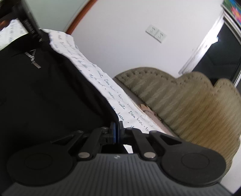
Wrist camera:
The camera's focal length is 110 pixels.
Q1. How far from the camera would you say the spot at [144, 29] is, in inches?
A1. 33.3 in

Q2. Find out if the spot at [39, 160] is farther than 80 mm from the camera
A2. no

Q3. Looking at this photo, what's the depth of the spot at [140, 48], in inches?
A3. 34.9 in

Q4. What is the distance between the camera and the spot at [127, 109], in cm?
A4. 46.9 cm

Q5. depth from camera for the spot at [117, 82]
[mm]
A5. 962 mm

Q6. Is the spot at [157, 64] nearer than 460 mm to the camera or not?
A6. no

